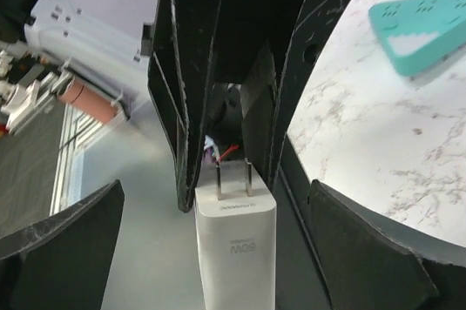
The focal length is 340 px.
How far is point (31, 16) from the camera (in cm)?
38.8
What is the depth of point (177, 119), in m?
0.16
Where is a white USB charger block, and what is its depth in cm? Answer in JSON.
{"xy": [235, 203], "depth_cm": 13.9}
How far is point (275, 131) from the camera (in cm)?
15.9
